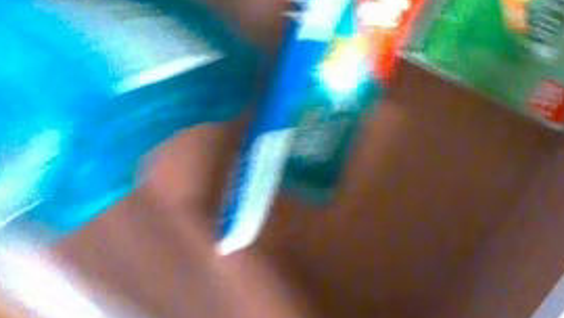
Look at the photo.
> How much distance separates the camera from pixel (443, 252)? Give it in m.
0.248 m
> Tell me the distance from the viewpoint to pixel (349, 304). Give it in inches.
10.3 in
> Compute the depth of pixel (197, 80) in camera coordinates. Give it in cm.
19.0 cm
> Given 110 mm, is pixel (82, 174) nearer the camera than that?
nope
